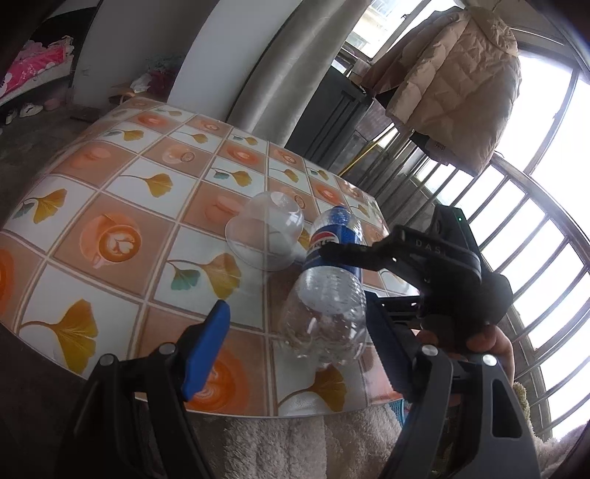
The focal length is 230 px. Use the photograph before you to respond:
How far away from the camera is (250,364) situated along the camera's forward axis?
0.148m

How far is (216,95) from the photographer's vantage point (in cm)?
70.1

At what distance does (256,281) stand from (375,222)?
385mm

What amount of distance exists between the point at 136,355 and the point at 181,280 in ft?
0.237

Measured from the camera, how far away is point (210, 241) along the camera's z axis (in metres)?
0.212

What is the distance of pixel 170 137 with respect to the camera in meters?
0.306

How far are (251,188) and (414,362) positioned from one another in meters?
0.310

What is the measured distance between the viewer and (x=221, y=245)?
21.7 cm

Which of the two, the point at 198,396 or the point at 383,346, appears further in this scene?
the point at 198,396

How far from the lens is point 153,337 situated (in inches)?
4.78

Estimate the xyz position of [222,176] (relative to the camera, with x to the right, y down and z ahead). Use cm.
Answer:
(-10.7, -10.5, 30.8)

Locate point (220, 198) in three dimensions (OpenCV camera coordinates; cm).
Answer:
(-9.4, -6.3, 27.0)

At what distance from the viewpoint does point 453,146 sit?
0.666 meters

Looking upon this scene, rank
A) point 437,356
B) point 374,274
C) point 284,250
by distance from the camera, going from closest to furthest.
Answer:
point 437,356 → point 284,250 → point 374,274

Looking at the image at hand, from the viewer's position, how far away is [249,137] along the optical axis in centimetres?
48.2

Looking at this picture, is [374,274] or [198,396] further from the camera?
[374,274]

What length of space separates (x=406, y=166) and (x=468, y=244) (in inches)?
59.20

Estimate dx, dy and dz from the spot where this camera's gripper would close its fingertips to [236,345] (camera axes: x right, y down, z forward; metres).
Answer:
(-0.043, 0.037, 0.022)

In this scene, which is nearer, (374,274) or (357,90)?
(374,274)

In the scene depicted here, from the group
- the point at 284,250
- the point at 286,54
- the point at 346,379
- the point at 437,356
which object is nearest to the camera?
the point at 437,356

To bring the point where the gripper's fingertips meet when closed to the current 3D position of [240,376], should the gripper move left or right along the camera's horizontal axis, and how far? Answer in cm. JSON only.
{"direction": "left", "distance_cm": 3.8}

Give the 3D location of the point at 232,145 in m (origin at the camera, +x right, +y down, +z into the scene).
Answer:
(-0.126, -0.204, 0.406)

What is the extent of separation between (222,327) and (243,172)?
0.301 meters

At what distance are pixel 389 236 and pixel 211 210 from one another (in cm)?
19.0

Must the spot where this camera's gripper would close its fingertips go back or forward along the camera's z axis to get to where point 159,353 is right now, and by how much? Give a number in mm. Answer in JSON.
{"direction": "back", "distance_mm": 63}

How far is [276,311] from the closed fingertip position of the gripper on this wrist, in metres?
0.071

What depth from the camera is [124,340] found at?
0.107 metres
